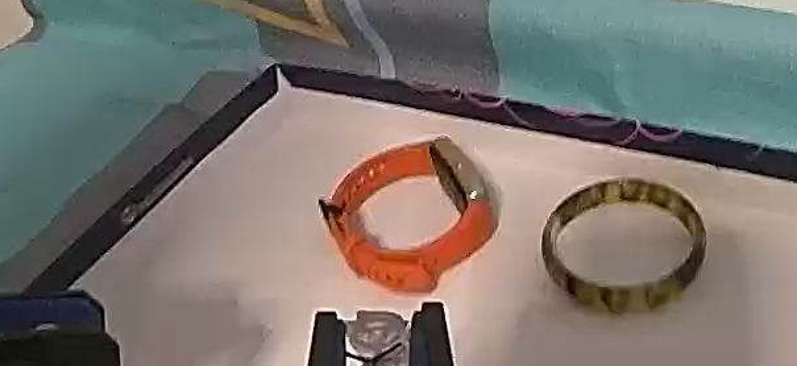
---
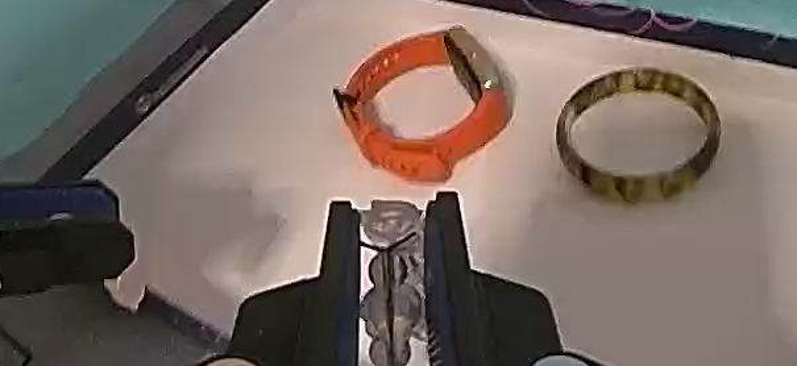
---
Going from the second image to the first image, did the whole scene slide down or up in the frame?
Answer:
Down
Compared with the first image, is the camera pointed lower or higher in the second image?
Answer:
Lower
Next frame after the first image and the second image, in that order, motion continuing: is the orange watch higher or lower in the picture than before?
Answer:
Higher
